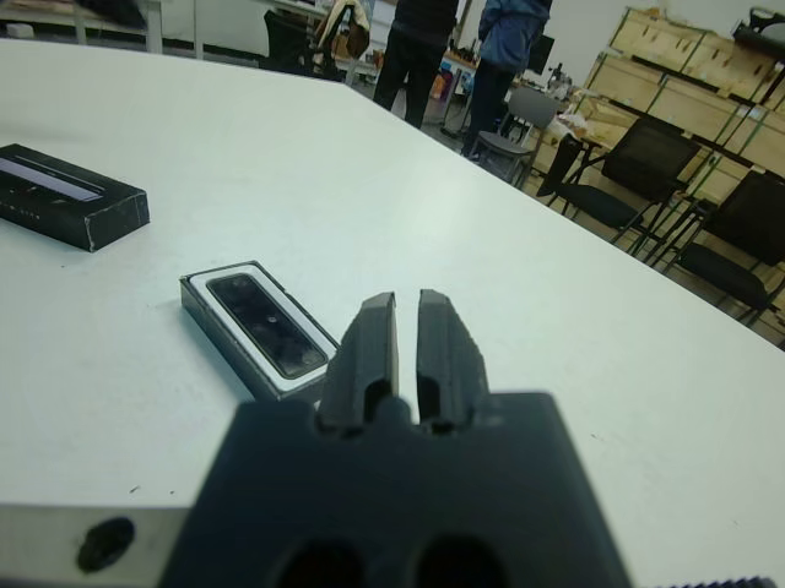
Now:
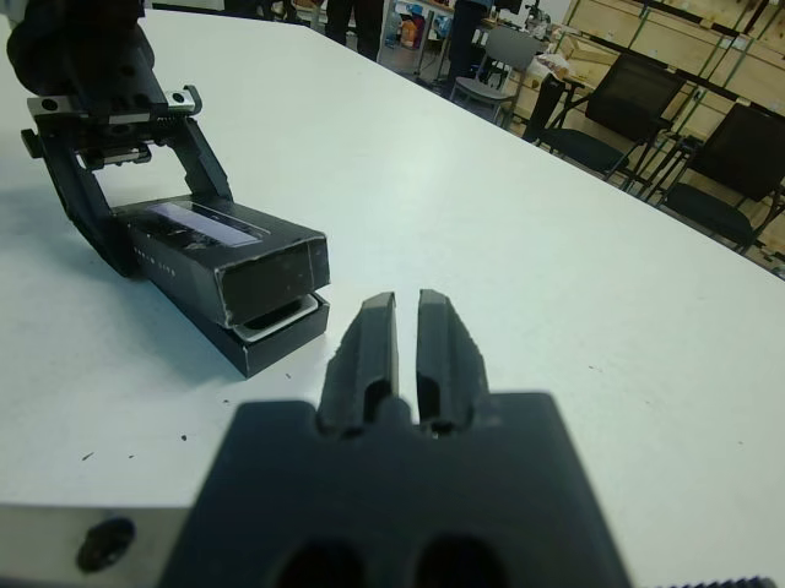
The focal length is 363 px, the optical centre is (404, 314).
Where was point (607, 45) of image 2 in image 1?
[626, 109]
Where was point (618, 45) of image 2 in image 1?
[636, 110]
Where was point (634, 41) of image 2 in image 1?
[652, 106]
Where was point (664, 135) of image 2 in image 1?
[679, 196]
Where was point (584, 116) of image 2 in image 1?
[600, 174]
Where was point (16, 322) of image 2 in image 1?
[74, 356]
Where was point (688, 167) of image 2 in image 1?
[703, 228]
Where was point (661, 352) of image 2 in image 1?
[660, 422]
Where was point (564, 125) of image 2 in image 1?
[581, 181]
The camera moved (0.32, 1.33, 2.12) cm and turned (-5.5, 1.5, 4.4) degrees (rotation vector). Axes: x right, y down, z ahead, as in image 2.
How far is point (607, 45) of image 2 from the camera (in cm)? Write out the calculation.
In image 1: (626, 109)
Lens distortion: small
With the camera's turn undone = (626, 109) rotated by (5.5, -1.5, -4.4) degrees = (608, 47)
Parallax in y = 47 − 45 = 2 px, too small to triangulate
Depth ≈ 250.4 cm
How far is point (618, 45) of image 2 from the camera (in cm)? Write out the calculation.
In image 1: (636, 110)
Lens distortion: small
With the camera's turn undone = (636, 110) rotated by (5.5, -1.5, -4.4) degrees = (619, 47)
Parallax in y = 47 − 45 = 2 px, too small to triangulate
Depth ≈ 245.9 cm
